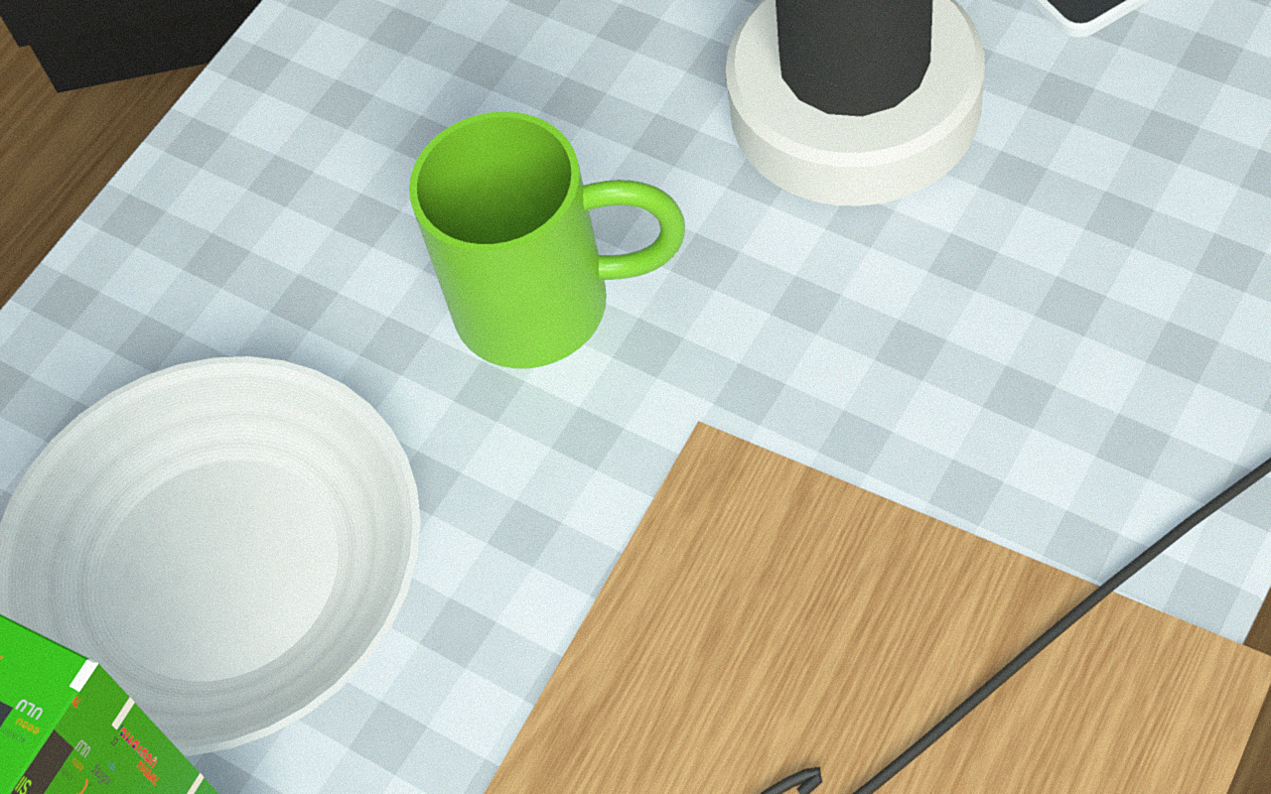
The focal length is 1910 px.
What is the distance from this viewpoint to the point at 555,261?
2.383ft

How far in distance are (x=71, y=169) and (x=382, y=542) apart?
1055 millimetres

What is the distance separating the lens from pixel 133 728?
0.551m

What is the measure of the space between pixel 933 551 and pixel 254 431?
10.76 inches

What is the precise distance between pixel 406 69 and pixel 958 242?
0.264 meters

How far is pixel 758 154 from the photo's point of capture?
2.625 ft

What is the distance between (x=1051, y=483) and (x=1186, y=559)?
0.057 m

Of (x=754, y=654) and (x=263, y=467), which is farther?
(x=263, y=467)

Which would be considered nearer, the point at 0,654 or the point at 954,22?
the point at 0,654

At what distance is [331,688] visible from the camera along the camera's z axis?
2.272 feet

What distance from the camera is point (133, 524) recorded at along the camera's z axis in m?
0.759

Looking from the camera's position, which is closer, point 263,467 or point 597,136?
point 263,467

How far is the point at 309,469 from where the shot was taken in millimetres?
760

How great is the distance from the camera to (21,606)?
728mm

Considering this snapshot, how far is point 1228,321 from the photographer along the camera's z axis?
2.480 feet

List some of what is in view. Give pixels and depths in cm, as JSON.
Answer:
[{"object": "plate", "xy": [216, 543], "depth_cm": 75.0}]

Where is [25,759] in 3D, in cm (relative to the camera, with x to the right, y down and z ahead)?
(-16.2, 9.6, 50.7)

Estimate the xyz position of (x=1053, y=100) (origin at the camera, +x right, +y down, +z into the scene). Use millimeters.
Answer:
(179, -127, 819)
